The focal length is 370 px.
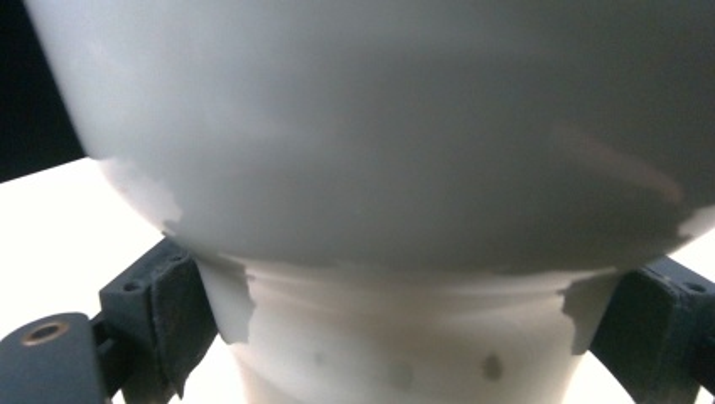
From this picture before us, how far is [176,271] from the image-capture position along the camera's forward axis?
0.231ft

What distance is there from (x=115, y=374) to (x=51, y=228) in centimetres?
33.7

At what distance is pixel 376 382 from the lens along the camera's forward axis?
2.62 inches

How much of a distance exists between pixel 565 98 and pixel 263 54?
34 millimetres

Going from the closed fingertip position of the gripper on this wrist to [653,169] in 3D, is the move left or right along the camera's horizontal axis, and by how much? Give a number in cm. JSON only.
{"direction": "right", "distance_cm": 2.8}

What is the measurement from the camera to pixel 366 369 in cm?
6.5

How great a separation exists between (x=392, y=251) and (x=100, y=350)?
0.054 meters

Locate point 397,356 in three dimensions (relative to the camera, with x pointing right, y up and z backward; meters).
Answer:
(0.007, -0.026, -0.062)

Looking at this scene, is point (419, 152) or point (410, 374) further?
point (410, 374)

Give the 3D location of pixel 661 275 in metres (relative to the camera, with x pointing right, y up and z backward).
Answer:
(0.056, -0.014, -0.067)

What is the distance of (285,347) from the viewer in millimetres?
68

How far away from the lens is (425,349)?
0.202 ft

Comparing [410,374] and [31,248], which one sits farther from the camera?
[31,248]

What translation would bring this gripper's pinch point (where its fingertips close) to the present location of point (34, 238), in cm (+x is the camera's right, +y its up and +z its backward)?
(-27.7, -2.4, -19.0)

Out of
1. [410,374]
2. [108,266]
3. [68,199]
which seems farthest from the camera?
[68,199]

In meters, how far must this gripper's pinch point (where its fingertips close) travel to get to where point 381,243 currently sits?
0.064

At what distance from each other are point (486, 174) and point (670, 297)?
4.8cm

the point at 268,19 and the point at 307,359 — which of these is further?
the point at 307,359

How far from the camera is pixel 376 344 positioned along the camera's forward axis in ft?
0.202

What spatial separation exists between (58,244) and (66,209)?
0.068m

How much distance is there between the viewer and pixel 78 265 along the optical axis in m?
0.269

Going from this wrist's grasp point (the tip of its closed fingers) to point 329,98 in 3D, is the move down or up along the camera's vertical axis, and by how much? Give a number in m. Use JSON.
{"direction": "up", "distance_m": 0.018}

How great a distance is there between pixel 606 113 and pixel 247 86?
0.041 m

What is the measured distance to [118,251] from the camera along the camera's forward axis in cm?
28.3

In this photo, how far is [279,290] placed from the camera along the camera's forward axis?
0.059 meters

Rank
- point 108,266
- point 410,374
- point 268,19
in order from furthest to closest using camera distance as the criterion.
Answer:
point 108,266, point 410,374, point 268,19

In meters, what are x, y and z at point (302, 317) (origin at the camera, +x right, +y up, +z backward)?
(-0.009, -0.020, -0.062)
